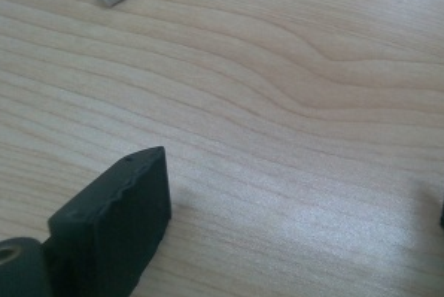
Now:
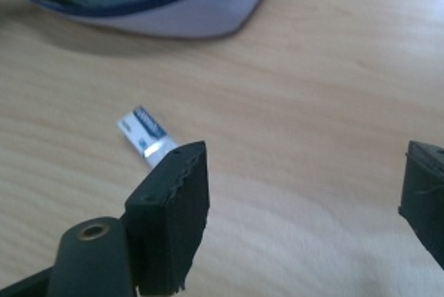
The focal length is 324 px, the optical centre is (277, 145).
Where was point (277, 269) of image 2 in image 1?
[246, 93]
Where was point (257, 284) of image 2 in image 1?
[221, 106]
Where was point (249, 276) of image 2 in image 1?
[212, 99]
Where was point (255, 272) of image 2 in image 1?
[219, 95]
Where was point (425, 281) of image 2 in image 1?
[409, 104]
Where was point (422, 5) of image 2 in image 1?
out of view
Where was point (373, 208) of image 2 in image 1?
[355, 39]
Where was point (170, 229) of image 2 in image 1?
on the gripper
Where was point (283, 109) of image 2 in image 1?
out of view
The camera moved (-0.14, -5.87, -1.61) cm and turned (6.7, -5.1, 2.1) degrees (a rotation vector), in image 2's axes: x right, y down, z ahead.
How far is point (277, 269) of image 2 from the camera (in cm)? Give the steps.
In image 1: (246, 93)
Lens distortion: small
Corrected for the turn = (246, 93) rotated by (-6.7, 5.1, -2.1) degrees = (274, 132)
Shift in y = 132 - 269 = -137 px
Pixels from centre = 132 - 145 = -13 px
Depth = (focal length * move down - pixels from centre * move ahead) / shift = (324 * (-5.87) - (-13) * (-1.61)) / (-137) = (-1901.88 - 20.93) / (-137) = -1922.81 / (-137) = 14.0 cm
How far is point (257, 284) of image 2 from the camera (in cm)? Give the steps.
In image 1: (221, 106)
Lens distortion: small
Corrected for the turn = (221, 106) rotated by (-6.7, 5.1, -2.1) degrees = (250, 146)
Shift in y = 146 - 284 = -138 px
Pixels from centre = 146 - 145 = 1 px
Depth = (focal length * move down - pixels from centre * move ahead) / shift = (324 * (-5.87) - 1 * (-1.61)) / (-138) = (-1901.88 - (-1.61)) / (-138) = -1900.27 / (-138) = 13.8 cm
